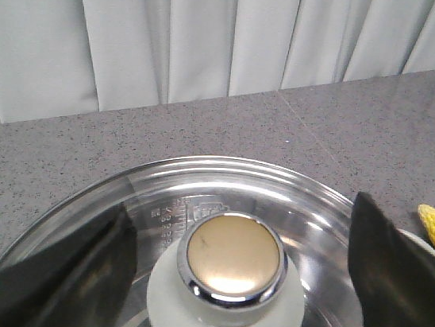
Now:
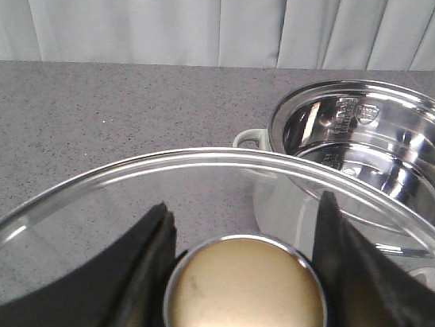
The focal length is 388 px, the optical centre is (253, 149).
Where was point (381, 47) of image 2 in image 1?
[241, 65]
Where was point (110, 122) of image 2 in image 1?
out of view
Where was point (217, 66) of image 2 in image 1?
[1, 122]
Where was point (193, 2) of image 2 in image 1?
out of view
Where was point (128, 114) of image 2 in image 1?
out of view
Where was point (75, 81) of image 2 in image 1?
out of view
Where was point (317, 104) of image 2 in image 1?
hidden
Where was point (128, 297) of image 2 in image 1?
on the gripper
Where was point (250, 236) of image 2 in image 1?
moved
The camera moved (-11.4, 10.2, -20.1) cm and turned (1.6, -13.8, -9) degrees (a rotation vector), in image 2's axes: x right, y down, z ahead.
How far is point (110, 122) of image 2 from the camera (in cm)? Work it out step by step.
Same point in image 1: out of view, so can't triangulate
Estimated depth ≈ 59.5 cm
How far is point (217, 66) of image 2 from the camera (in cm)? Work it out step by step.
Same point in image 1: (1, 122)
Lens distortion: small
Corrected for the turn = (1, 122) rotated by (-1.6, 13.8, 9) degrees = (123, 107)
Disparity in x = 123 - 217 = -94 px
Pixels from centre = 123 - 253 = -130 px
Depth = (focal length * move right - pixels from centre * move ahead) / disparity = (388 * (-11.4) - (-130) * (-20.1)) / (-94) = (-4423.2 - 2613) / (-94) = -7036.2 / (-94) = 74.9 cm
